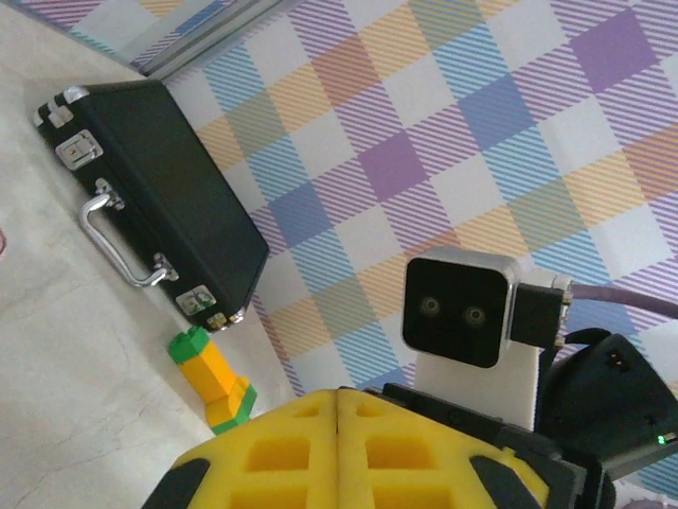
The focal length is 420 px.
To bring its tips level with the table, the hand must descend 265 mm.
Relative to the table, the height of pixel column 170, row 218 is 66 mm.
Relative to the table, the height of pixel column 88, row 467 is 0 mm.
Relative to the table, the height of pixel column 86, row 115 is 59 mm.
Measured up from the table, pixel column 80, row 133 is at 45 mm.
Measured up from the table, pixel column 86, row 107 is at 63 mm.
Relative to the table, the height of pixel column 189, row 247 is 64 mm.
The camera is 300 mm above the table.
